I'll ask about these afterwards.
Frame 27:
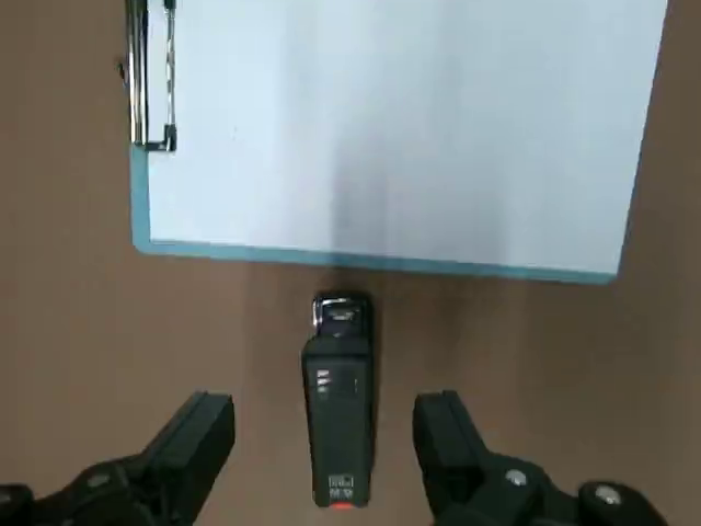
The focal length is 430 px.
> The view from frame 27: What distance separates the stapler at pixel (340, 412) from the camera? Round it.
Approx. 8 inches
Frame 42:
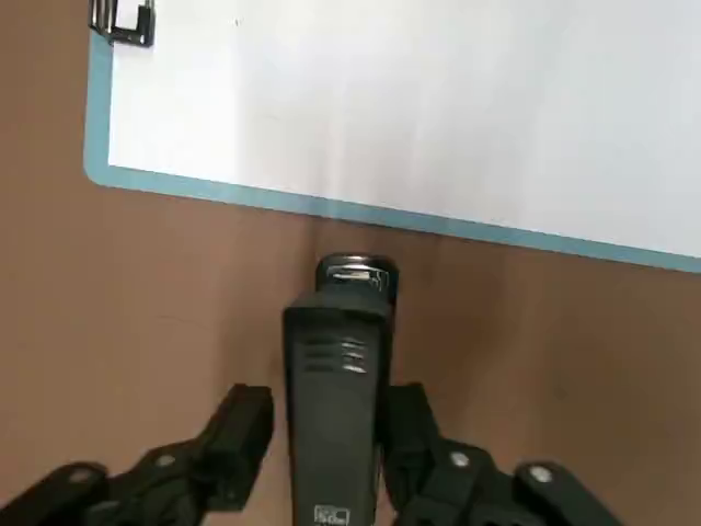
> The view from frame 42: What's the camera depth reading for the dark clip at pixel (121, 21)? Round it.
Approx. 7 inches
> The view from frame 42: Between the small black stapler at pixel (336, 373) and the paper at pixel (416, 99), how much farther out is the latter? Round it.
Approx. 3 inches
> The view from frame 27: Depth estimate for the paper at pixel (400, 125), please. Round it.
Approx. 10 inches
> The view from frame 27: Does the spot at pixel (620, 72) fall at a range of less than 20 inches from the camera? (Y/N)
Y
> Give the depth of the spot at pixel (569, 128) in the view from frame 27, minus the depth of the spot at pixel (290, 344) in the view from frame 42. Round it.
5 inches
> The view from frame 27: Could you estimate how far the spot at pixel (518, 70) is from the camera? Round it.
Approx. 10 inches
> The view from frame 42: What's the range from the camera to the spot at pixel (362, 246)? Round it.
Approx. 8 inches
